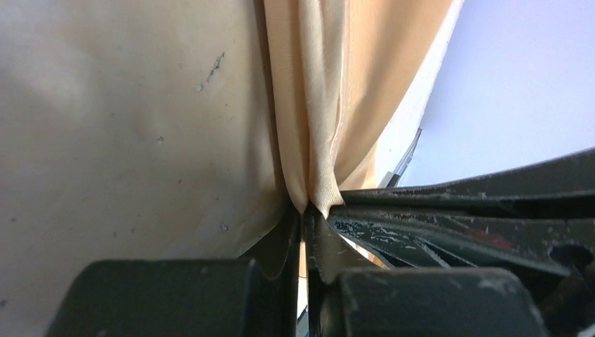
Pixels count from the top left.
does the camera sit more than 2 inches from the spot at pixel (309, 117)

Yes

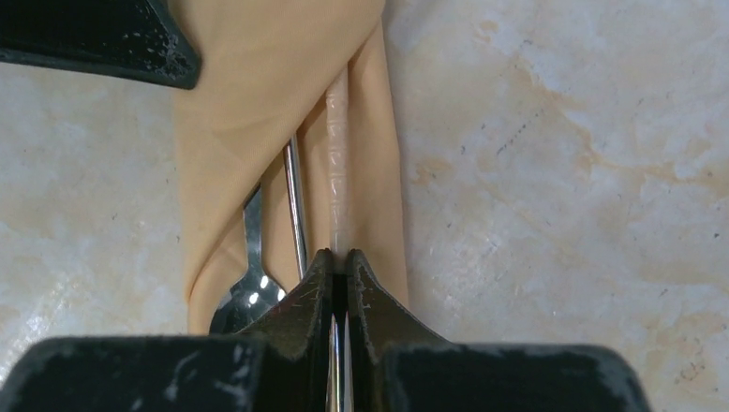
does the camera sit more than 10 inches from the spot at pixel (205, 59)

No

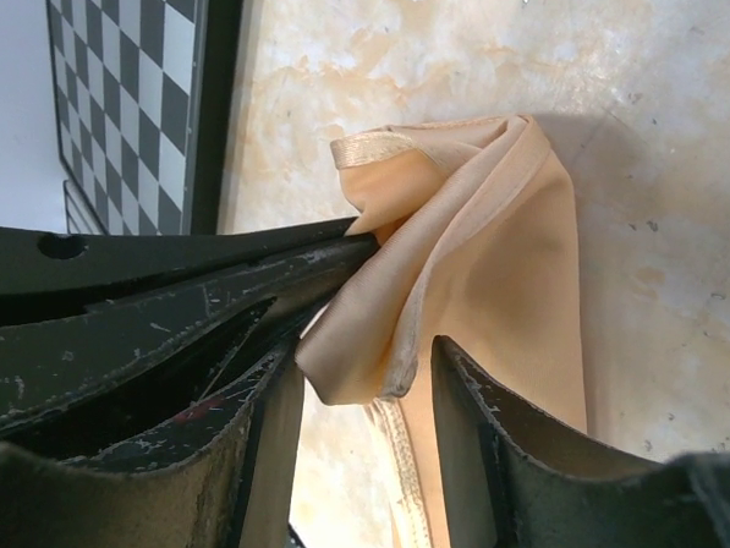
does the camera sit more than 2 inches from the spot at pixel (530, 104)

Yes

